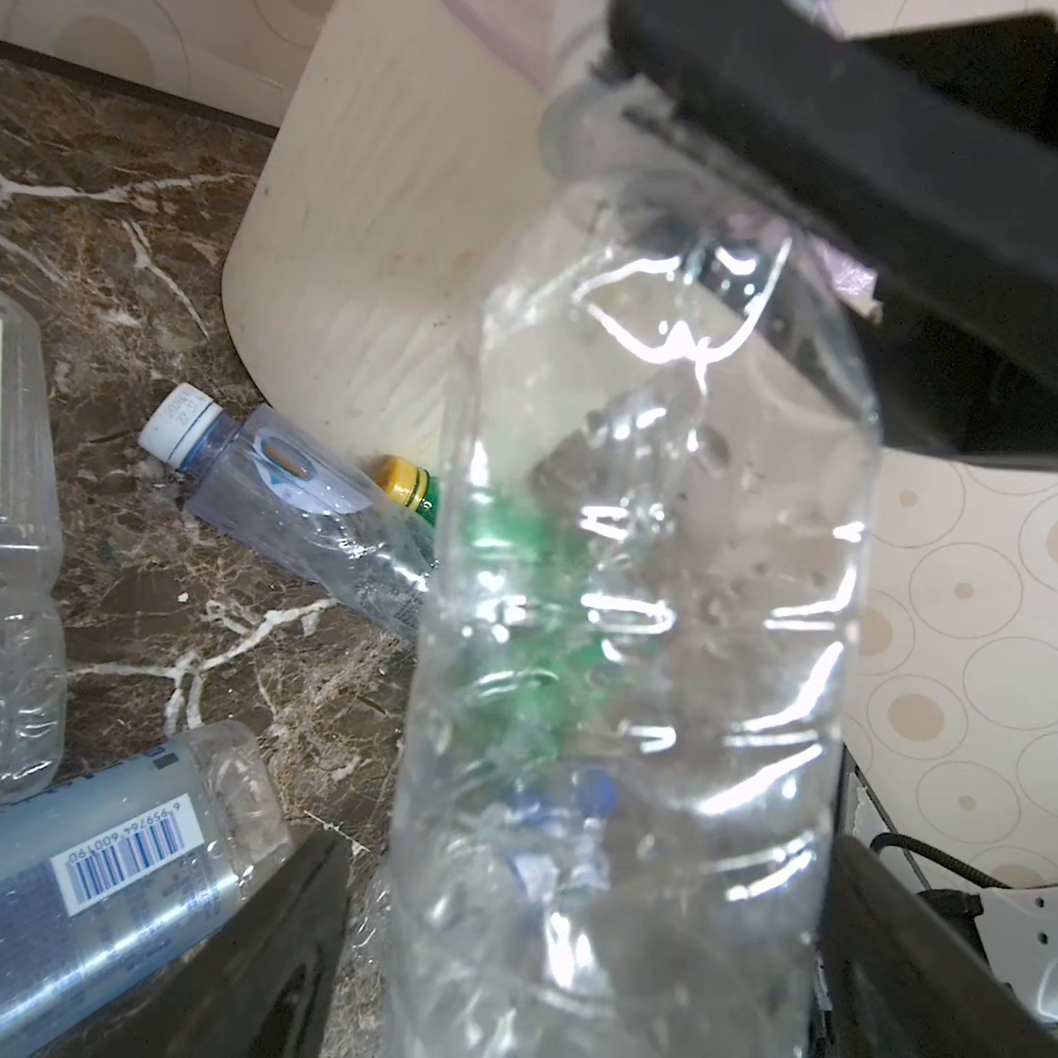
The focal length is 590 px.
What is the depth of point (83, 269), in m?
0.289
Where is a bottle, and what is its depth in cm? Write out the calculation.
Location: (274, 490)
Opposite edges: (265, 555), (327, 450)
Apparent size = sqrt((327 - 265)^2 + (555 - 450)^2) = 122 px
Physical size ≈ 5.3 cm
Depth = focal length * physical size / apparent size = 590 * 5.3 / 122 = 25.6 cm
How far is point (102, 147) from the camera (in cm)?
32.8
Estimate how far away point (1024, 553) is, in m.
0.611
